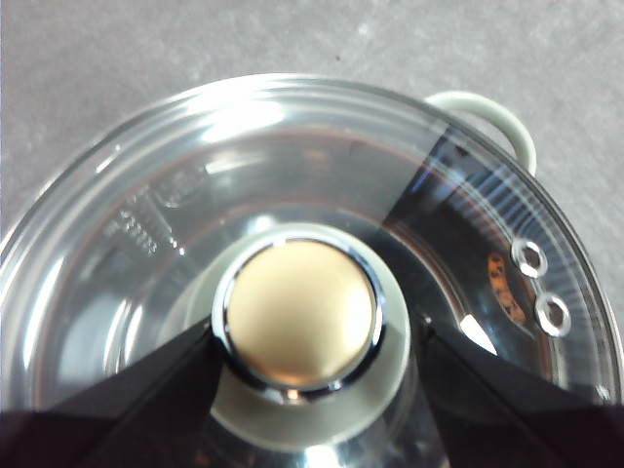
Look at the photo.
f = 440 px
Q: Tell which is farther away: the pale knob at pixel (299, 312) or the surface at (91, 277). Answer in a sentence.
A: Between the pale knob at pixel (299, 312) and the surface at (91, 277), the greater distance from the camera belongs to the surface at (91, 277).
Q: Tell which is farther away: the surface at (128, 17) or the surface at (493, 346). Answer in a sentence.
A: Between the surface at (128, 17) and the surface at (493, 346), the greater distance from the camera belongs to the surface at (128, 17).
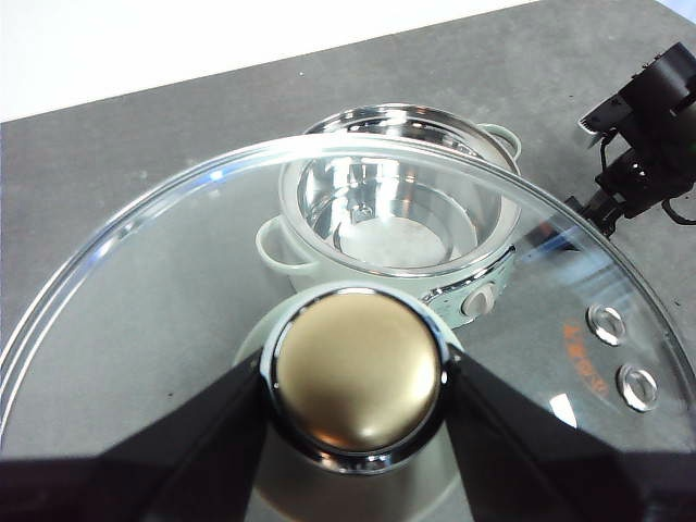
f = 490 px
Q: Tell which is farther away: the lid at pixel (576, 365) or the surface at (405, 407). Answer in a sentence.
A: Between the lid at pixel (576, 365) and the surface at (405, 407), the greater distance from the camera belongs to the lid at pixel (576, 365).
Q: Tell which is farther away: the surface at (350, 451) or the open pot at pixel (394, 218). Answer in a sentence.
A: Between the surface at (350, 451) and the open pot at pixel (394, 218), the greater distance from the camera belongs to the open pot at pixel (394, 218).
